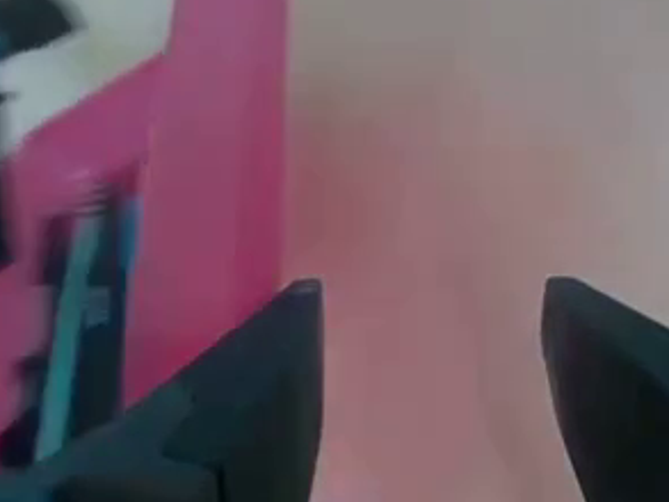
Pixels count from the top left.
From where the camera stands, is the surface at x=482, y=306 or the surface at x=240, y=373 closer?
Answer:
surface at x=240, y=373
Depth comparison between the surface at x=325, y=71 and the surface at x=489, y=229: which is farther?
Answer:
surface at x=325, y=71
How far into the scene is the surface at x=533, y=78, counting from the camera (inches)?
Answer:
10.1
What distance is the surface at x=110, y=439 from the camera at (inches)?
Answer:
2.5
